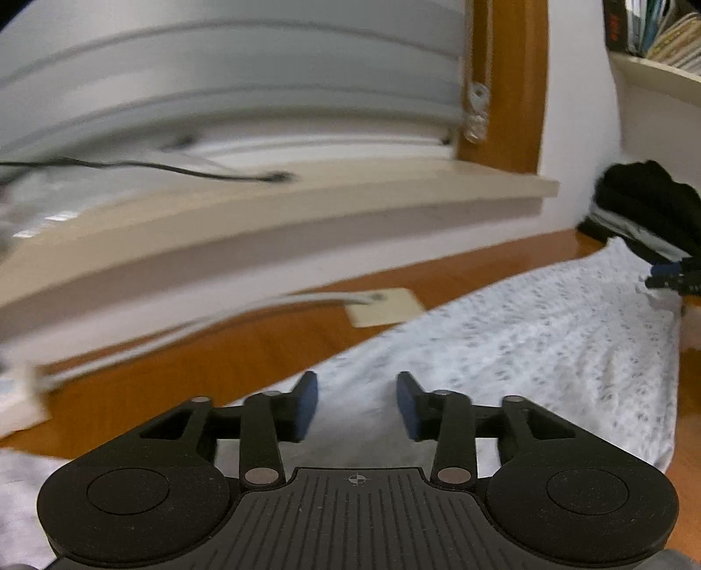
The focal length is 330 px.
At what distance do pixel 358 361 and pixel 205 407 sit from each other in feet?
0.472

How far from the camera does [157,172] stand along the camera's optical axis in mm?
231

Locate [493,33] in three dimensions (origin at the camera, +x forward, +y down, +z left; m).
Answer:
(0.323, -0.384, -0.192)

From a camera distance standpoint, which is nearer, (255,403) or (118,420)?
(255,403)

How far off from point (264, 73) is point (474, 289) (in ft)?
1.063

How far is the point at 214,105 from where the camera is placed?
0.851 ft

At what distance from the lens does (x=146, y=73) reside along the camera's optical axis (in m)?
0.204

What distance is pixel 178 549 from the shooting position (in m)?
0.034

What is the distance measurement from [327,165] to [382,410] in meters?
0.263

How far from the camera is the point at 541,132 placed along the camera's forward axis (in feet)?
1.305

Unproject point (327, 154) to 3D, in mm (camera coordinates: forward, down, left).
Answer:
(364, -175, 38)

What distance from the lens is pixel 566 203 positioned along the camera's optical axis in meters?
0.553

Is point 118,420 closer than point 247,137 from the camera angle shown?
Yes

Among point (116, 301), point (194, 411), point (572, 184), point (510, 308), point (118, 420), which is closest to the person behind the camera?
point (194, 411)

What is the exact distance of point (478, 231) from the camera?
0.436 m

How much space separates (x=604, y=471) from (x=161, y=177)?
325 millimetres

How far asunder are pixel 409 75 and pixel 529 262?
306 mm

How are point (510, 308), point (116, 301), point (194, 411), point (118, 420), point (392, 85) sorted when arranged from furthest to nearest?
point (392, 85)
point (510, 308)
point (116, 301)
point (118, 420)
point (194, 411)

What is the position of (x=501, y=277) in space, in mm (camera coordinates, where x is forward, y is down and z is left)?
(375, -29, -174)

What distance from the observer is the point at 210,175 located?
232 mm

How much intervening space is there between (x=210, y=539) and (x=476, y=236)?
0.460 m

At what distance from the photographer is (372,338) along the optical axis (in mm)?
270

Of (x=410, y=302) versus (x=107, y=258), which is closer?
(x=107, y=258)
